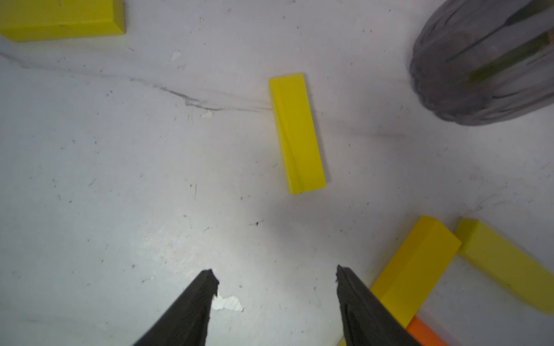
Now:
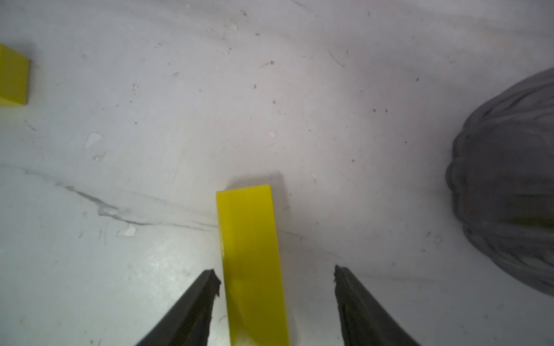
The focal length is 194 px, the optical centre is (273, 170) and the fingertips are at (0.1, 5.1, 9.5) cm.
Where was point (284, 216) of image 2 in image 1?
[309, 100]
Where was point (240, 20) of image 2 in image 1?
out of view
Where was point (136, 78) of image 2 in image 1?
[201, 14]
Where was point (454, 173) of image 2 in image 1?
[413, 64]
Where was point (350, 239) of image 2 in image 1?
[352, 112]
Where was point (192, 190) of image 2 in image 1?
[247, 86]
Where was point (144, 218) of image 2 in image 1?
[217, 105]
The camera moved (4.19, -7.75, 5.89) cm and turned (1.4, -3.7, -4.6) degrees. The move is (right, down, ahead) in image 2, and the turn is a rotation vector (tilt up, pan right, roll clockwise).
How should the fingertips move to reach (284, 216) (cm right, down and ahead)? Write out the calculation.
Match in image 1: (309, 100)
Lens distortion: small, but non-square pixels can throw off triangulation
Depth ≈ 11.7 cm
Right of the camera ≈ 0.6 cm
Down from the camera ≈ 2.6 cm
From the fingertips = (right, down, depth) - fingertips = (0.6, 2.6, 11.7) - (0.1, 5.1, 9.5) = (0.5, -2.5, 2.2) cm
Between the fingers? no
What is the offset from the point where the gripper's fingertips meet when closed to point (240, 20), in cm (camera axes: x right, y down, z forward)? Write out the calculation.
Match in image 1: out of view, so can't triangulate
Depth ≈ 12.7 cm
Right of the camera ≈ -2.2 cm
Down from the camera ≈ -9.1 cm
From the fingertips = (right, down, depth) - fingertips = (-2.2, -9.1, 12.7) - (0.1, 5.1, 9.5) = (-2.3, -14.2, 3.2) cm
Between the fingers? no
